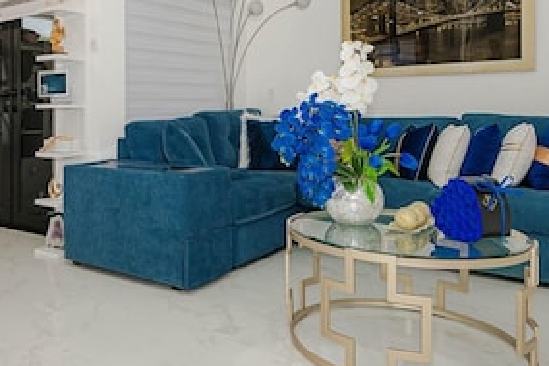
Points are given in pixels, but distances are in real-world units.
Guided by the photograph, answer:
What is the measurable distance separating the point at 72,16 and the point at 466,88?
3051mm

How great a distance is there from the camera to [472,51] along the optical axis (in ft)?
15.1

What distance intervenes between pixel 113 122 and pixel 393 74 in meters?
2.34

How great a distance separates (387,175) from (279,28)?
1.99m

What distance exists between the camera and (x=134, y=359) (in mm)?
2316

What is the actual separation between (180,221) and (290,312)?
0.79m

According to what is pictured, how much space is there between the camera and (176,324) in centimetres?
270

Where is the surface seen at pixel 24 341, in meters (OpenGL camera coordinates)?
(-1.08, -0.68, -2.39)

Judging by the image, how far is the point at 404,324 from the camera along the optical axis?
284cm

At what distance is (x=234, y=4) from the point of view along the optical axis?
5.40 m

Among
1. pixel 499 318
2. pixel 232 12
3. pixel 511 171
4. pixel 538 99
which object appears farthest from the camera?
pixel 232 12

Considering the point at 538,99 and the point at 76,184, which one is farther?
the point at 538,99

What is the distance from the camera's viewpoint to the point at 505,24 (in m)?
4.47

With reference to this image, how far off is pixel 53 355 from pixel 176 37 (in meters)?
3.12

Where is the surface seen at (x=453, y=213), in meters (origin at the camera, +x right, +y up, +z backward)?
(0.65, -0.10, -2.34)

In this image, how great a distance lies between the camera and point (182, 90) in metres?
4.86

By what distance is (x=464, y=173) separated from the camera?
155 inches

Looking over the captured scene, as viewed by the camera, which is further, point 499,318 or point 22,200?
point 22,200

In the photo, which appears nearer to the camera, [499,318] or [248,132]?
[499,318]

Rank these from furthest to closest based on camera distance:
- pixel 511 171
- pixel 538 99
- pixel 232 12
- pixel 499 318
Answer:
pixel 232 12, pixel 538 99, pixel 511 171, pixel 499 318

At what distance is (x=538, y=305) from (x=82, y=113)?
118 inches

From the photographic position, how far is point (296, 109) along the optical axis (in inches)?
94.0

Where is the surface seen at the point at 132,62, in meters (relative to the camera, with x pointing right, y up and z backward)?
(-1.12, 0.94, -4.27)
